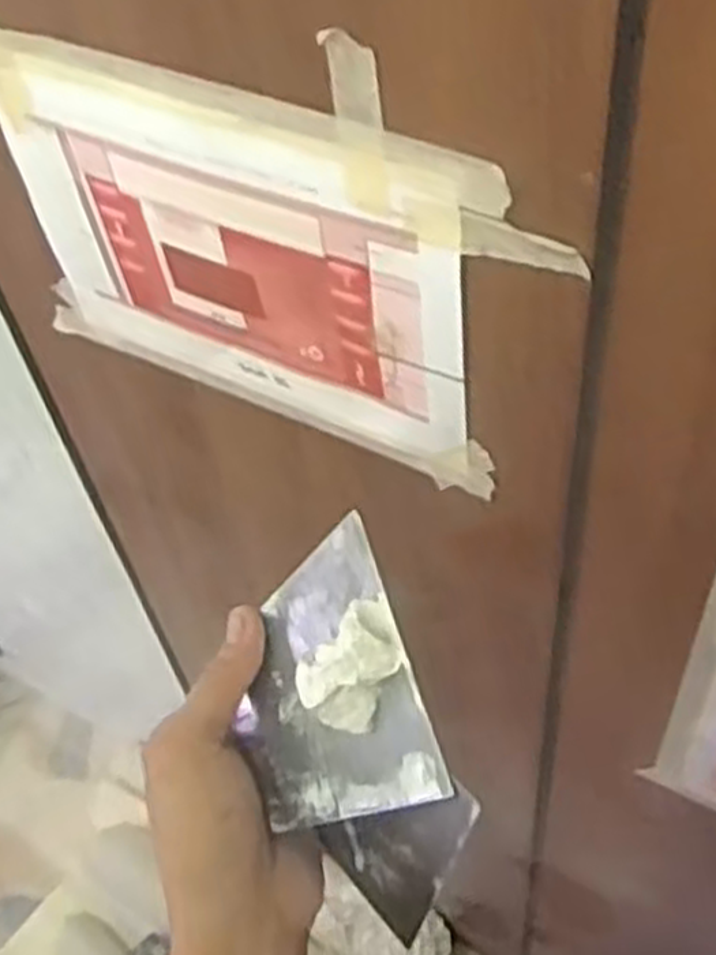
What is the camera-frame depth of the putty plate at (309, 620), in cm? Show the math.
Edges: (349, 512), (447, 799)
True size parallel to the image plane ≈ 11.4 cm
Apparent size = √((447 - 349)² + (799 - 512)²) = 303 px
Focal length ≈ 1060 px
Depth = focal length × true size / apparent size = 1060 × 11.4 / 303 = 39.9 cm
